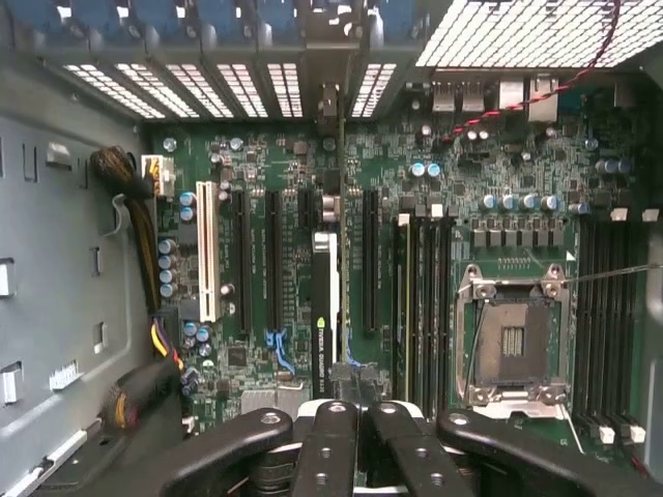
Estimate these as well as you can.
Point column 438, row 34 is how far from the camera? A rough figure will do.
18cm

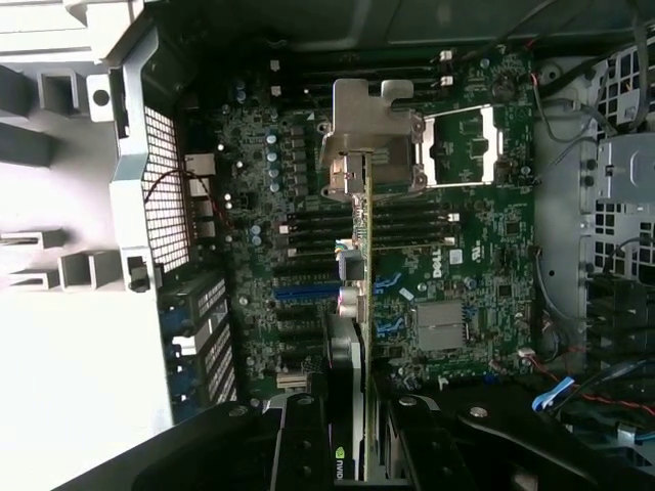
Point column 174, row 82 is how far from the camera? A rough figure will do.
27cm

